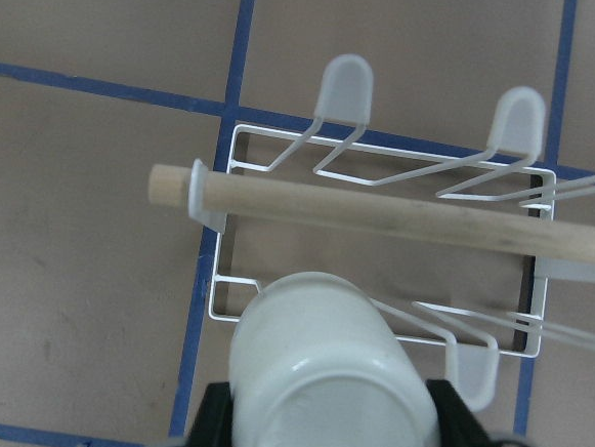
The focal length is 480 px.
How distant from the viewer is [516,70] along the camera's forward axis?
35.3cm

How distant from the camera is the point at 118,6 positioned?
33.2cm

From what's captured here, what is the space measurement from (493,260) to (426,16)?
0.183 metres

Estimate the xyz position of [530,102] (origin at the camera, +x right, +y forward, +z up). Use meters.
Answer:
(0.088, 0.181, 0.046)

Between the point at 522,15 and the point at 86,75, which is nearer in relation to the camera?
the point at 86,75

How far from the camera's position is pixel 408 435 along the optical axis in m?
0.130

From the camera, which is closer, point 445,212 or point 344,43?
point 445,212

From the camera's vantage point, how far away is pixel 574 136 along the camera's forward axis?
35.3cm

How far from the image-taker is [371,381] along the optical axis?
0.127 meters

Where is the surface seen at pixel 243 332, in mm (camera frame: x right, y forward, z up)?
(-20, 174, -40)

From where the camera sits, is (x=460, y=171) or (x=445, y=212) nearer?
(x=445, y=212)

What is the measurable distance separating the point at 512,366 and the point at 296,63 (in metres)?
0.264

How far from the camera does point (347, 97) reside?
0.179m

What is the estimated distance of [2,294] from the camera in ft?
1.027

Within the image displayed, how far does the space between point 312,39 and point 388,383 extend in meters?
0.277

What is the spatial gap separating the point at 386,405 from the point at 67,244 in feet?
0.865

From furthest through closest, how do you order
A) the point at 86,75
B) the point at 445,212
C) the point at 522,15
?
the point at 522,15 → the point at 86,75 → the point at 445,212

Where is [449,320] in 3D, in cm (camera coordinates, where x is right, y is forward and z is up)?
(10.7, 33.5, -6.8)

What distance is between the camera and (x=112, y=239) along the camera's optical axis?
1.055ft

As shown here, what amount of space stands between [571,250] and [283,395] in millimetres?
113

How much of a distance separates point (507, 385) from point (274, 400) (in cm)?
26.9

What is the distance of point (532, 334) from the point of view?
0.338 meters

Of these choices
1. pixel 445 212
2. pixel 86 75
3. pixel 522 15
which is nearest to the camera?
pixel 445 212
